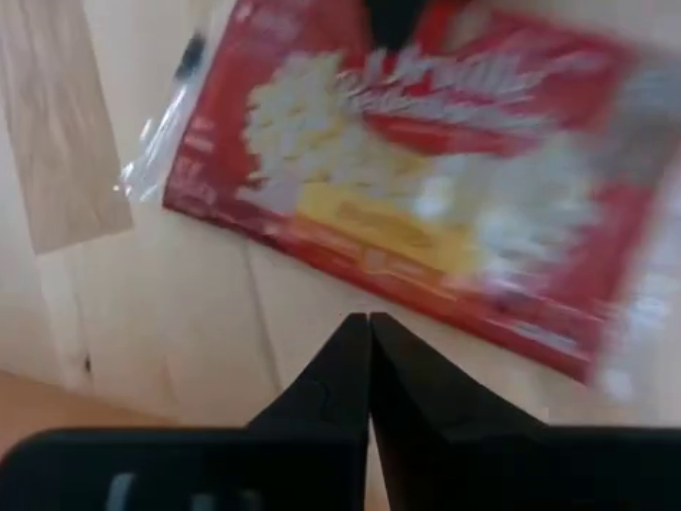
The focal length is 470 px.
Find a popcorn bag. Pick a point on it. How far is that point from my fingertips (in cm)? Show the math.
Where the fingertips would meet: at (369, 336), depth ≈ 10.9 cm
Popcorn bag: at (451, 164), depth ≈ 16.9 cm
Ahead = object depth - fingertip depth = 16.9 - 10.9 = 6.0 cm
Right of the fingertips ≈ 3.5 cm
Down from the fingertips ≈ -5.2 cm
Distance = sqrt(ahead^2 + right^2 + down^2) = sqrt(6.0^2 + 3.5^2 + (-5.2)^2) = 8.7 cm
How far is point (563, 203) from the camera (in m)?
0.163
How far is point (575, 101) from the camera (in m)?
0.165
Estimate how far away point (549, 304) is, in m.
0.164
